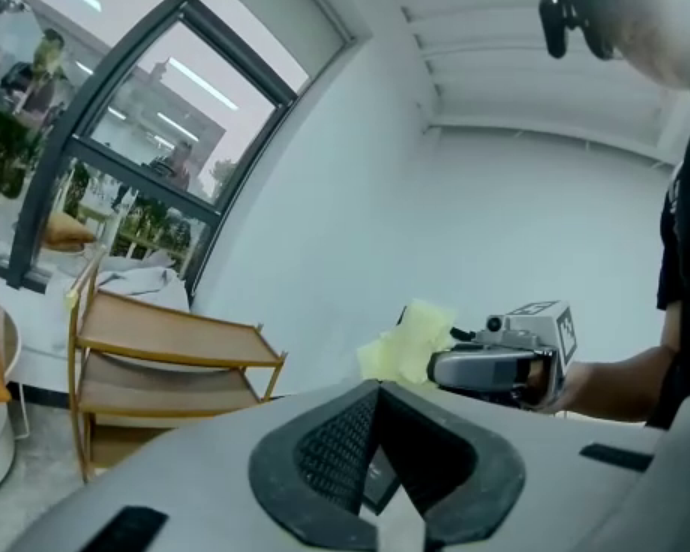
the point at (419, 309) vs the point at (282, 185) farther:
The point at (282, 185)
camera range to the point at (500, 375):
0.154 metres
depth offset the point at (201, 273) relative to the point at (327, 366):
-0.486 metres
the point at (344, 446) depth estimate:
0.077 metres
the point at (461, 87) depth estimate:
1.438 metres
